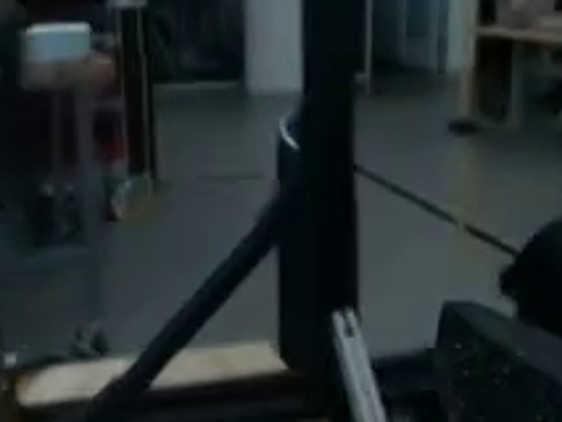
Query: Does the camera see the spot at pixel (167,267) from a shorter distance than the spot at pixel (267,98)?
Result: yes
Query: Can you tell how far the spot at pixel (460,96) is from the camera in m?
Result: about 5.54 m
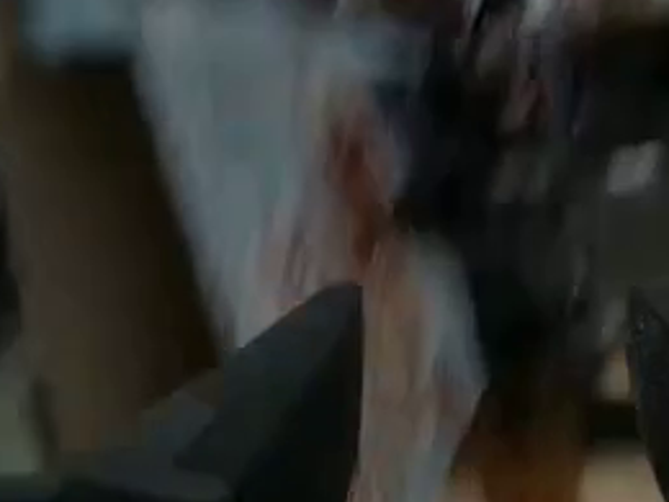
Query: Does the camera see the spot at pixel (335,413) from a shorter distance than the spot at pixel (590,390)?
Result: yes
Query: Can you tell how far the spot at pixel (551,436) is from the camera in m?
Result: about 0.55 m
